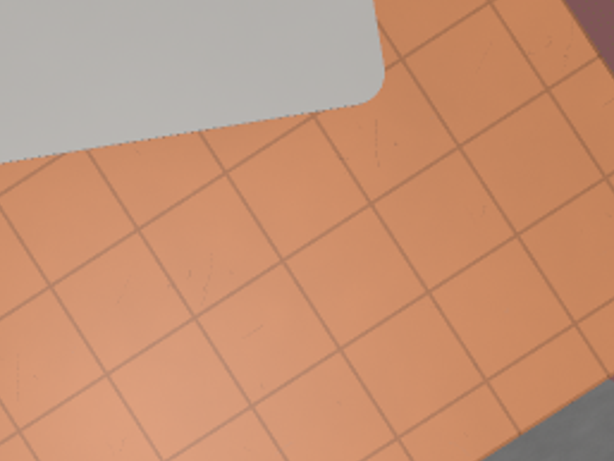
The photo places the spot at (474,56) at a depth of 39.0 cm.
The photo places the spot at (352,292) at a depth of 39.2 cm.
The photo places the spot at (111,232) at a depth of 38.5 cm.
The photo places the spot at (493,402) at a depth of 39.7 cm.
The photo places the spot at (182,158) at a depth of 38.5 cm.
